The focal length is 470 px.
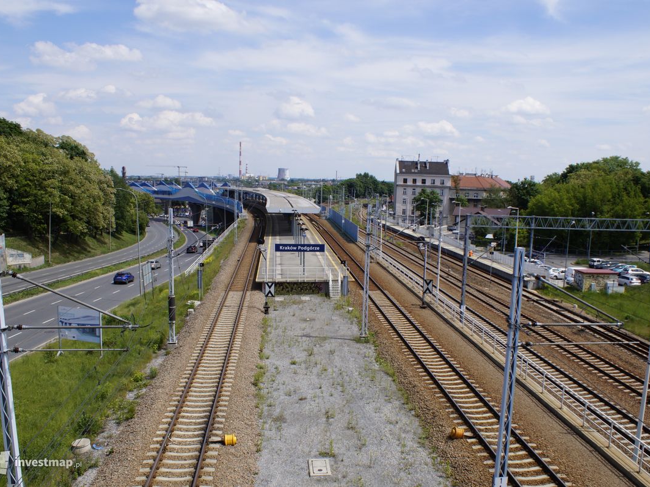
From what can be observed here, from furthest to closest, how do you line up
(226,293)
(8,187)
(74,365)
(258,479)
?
1. (8,187)
2. (226,293)
3. (74,365)
4. (258,479)

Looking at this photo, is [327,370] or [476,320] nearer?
[327,370]

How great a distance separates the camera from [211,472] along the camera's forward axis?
10.9 meters

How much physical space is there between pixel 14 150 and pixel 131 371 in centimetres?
3734

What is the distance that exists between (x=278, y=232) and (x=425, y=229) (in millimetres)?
19214

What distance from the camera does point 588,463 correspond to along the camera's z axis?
36.9ft

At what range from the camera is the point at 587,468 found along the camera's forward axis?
11043 millimetres

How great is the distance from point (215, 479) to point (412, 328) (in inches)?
544

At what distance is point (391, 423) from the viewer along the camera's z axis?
1333 cm

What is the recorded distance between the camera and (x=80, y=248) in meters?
55.0

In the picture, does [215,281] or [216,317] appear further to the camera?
[215,281]

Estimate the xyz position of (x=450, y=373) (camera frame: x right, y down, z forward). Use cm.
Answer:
(455, 473, 1703)

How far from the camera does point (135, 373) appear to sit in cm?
1663

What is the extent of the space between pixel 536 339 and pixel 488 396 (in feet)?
28.2

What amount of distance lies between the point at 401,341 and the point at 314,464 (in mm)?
9832

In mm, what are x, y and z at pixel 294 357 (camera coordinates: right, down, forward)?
(-1189, 4453, 18454)

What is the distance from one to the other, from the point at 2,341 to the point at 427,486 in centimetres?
906

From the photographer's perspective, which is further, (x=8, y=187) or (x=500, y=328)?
(x=8, y=187)

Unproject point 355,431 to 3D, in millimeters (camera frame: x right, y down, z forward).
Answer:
(830, 5127, 12908)

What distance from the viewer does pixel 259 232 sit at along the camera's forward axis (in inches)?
2519

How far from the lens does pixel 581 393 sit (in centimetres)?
1611

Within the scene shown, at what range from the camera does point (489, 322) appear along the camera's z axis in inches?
938

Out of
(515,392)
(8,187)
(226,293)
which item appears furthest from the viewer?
(8,187)
